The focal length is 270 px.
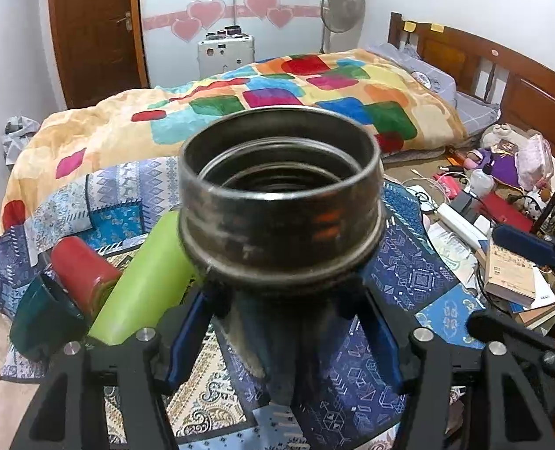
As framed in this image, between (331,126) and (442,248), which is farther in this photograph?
(442,248)

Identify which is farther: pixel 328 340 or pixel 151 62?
pixel 151 62

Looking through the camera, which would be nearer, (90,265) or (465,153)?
(90,265)

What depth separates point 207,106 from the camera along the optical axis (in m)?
0.64

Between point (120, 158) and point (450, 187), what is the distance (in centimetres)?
87.0

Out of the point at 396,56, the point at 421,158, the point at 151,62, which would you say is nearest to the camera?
the point at 421,158

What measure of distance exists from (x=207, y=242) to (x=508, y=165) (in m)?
1.05

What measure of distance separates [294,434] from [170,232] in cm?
21.7

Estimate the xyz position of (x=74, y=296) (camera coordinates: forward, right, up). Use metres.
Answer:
(0.217, -0.213, -0.077)

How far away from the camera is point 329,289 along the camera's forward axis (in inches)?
2.51

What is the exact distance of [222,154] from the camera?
86mm

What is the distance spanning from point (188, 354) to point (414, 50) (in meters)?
1.72

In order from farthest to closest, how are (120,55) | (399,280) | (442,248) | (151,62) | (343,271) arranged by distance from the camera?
1. (120,55)
2. (151,62)
3. (442,248)
4. (399,280)
5. (343,271)

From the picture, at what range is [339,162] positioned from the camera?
8.5 cm

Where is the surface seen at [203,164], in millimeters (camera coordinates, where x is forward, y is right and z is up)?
(79, -23, 18)

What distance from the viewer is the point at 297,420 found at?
0.18 m

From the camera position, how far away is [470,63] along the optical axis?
2.912 feet

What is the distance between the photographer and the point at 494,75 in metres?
0.81

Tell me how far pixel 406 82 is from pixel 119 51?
7.829 ft

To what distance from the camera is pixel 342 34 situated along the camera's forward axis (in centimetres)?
170.8

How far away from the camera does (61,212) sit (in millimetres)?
420

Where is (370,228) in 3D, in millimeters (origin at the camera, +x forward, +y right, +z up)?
(66, 24, -1)

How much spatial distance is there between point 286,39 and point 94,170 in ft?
6.41
